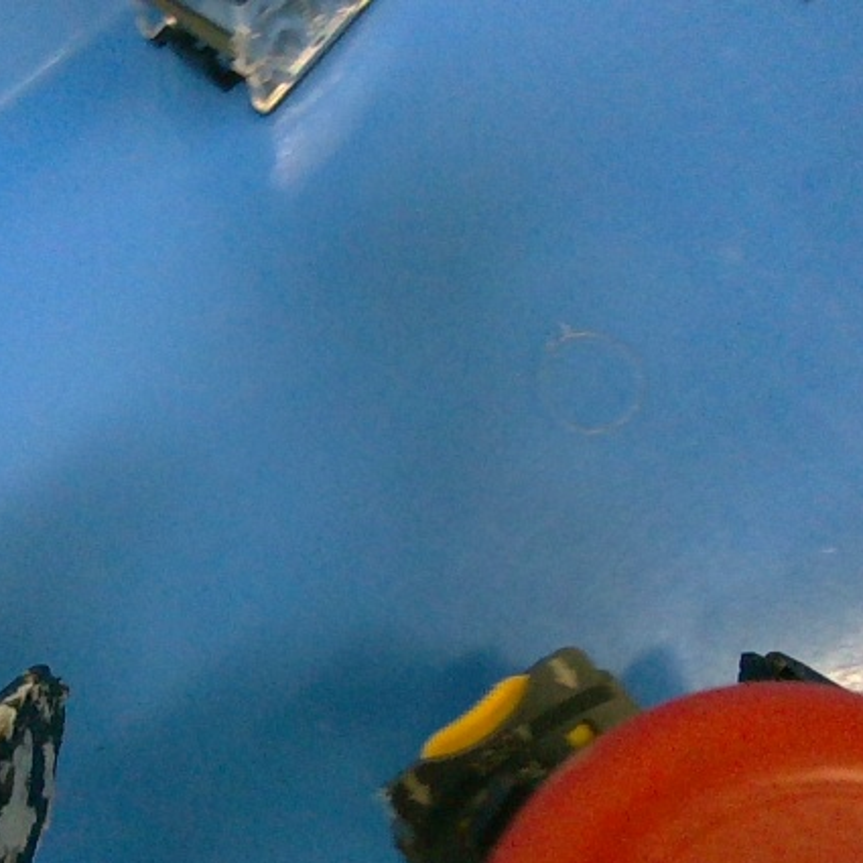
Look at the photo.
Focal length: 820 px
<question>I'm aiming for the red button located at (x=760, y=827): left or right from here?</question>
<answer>Right.</answer>
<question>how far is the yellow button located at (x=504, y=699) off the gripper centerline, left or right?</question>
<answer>Right by 0.4 inches.</answer>
